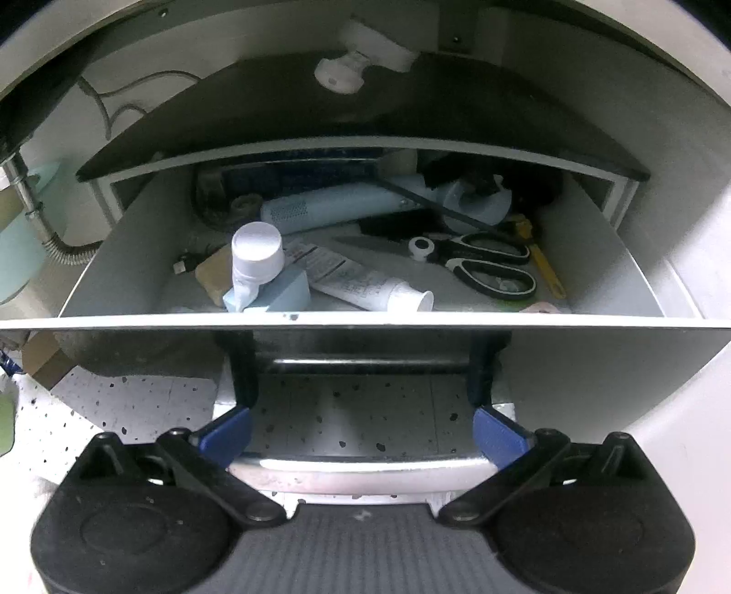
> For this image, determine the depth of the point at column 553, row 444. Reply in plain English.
The depth of the point at column 553, row 444 is 3.2 inches.
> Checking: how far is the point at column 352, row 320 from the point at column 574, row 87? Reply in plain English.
The distance from the point at column 352, row 320 to the point at column 574, row 87 is 16.0 inches.
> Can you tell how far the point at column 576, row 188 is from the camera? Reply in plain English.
The z-distance from the camera to the point at column 576, row 188 is 9.7 inches.
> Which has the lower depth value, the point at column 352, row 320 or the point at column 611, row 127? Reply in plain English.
Of the point at column 352, row 320 and the point at column 611, row 127, the one in front from the camera's view is the point at column 352, row 320.
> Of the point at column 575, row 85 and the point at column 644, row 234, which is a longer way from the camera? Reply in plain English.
When the point at column 575, row 85 and the point at column 644, row 234 are compared by camera distance, the farther is the point at column 575, row 85.
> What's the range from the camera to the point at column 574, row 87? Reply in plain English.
The point at column 574, row 87 is at a depth of 10.1 inches.
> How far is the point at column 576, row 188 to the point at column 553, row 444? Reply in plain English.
Measured in 3D, the distance from the point at column 576, row 188 to the point at column 553, row 444 is 10.7 inches.
